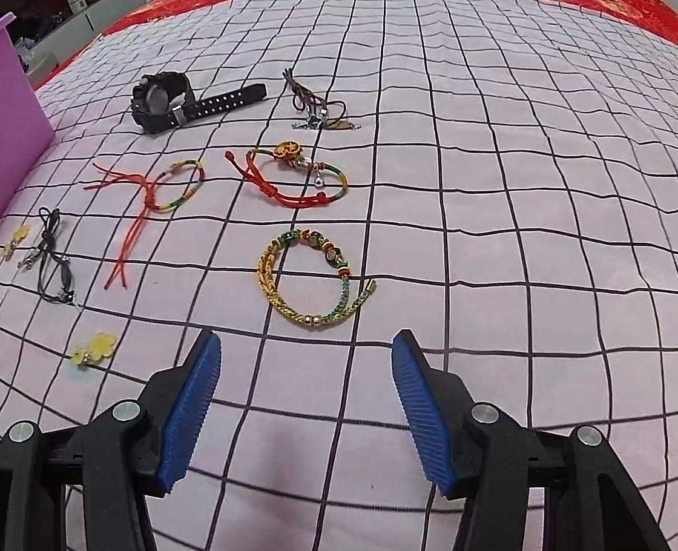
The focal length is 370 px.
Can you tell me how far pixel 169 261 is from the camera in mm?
226

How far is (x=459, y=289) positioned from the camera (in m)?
0.195

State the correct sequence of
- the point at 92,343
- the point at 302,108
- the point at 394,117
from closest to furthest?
the point at 92,343
the point at 394,117
the point at 302,108

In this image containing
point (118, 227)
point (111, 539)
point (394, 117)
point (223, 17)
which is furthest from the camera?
point (223, 17)

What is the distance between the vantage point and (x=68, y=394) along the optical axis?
0.591 ft

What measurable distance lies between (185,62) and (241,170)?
272 millimetres

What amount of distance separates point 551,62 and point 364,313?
0.378 meters

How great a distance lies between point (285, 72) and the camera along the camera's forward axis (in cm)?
32.8

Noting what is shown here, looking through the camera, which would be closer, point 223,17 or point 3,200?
point 3,200

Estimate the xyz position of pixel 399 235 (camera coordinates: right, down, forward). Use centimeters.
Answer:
(3.6, -2.4, 22.0)

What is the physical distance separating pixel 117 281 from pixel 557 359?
27.4 cm

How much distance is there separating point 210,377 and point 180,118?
0.957 ft

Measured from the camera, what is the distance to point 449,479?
2.61 inches

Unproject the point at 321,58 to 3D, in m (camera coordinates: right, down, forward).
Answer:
(-0.015, -0.235, 0.356)

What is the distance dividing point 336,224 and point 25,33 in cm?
215.6

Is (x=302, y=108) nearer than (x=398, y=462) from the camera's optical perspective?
No

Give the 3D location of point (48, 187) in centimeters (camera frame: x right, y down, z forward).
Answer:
(-29.8, -8.8, 29.1)

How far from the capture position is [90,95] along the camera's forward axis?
0.390 meters

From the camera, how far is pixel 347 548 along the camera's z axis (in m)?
0.131

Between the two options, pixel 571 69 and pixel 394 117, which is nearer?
pixel 394 117

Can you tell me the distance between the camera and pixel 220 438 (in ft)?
0.535

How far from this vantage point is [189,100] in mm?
310

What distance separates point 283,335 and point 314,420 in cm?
4.9
